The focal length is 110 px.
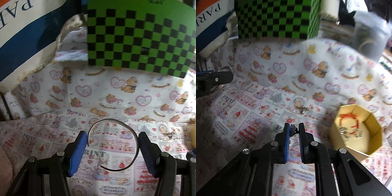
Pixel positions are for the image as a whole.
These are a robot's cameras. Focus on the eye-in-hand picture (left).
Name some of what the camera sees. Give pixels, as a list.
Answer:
- thin silver open bangle [120, 123]

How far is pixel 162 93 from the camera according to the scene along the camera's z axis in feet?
0.64

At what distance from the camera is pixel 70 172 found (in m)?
0.06

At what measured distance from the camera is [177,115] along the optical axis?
216 millimetres

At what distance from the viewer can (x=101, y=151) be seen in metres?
0.19

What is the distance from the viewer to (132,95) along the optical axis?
21.1 cm

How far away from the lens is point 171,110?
0.21 m

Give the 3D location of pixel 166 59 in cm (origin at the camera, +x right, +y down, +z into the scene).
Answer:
(10.3, -6.3, 13.1)

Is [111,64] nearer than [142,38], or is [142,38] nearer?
[142,38]

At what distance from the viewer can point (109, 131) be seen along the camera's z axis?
0.737 ft

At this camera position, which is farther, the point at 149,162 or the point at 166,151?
the point at 166,151

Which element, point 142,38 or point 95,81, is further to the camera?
point 95,81

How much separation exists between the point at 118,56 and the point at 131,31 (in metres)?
0.04

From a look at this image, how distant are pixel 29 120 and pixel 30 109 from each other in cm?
3.8

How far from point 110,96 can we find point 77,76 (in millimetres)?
81

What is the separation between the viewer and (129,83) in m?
0.20

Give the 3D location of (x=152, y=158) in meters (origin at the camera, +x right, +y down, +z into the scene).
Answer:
(0.043, 0.048, 0.066)

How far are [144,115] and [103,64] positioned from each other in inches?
6.46
